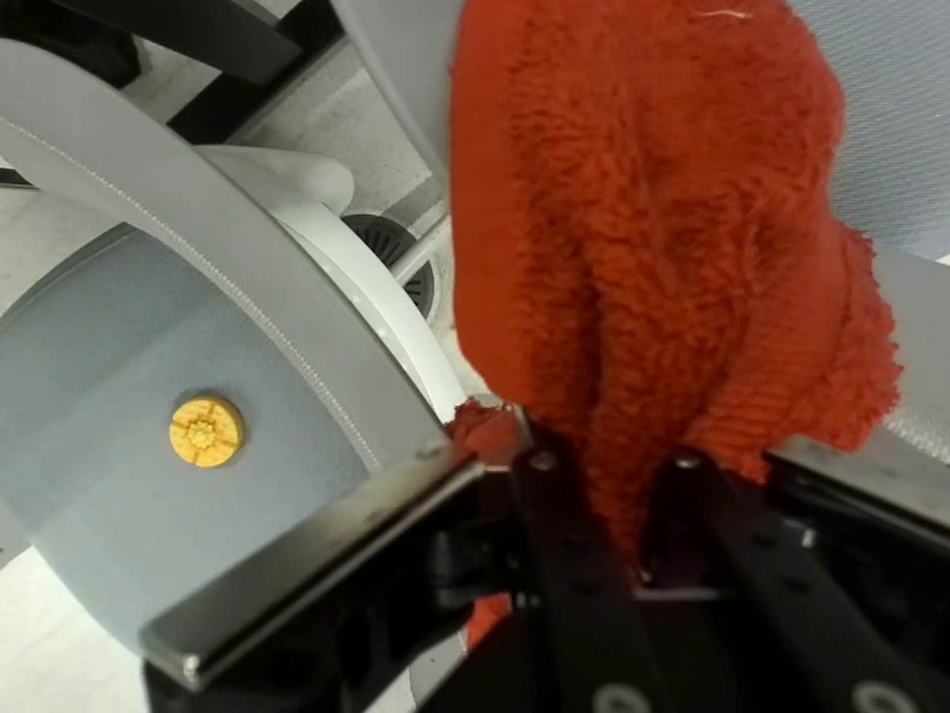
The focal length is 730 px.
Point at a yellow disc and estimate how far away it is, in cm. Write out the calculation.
Location: (208, 427)
Opposite edges: (169, 432), (243, 432)
Size in the image = 243 - 169 = 74 px
Actual size ≈ 7.5 cm
Distance from the camera = focal length * actual size / size in the image = 730 * 7.5 / 74 = 74.0 cm
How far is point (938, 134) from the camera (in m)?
0.527
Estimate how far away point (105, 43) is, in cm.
100.7
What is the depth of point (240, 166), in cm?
62.7
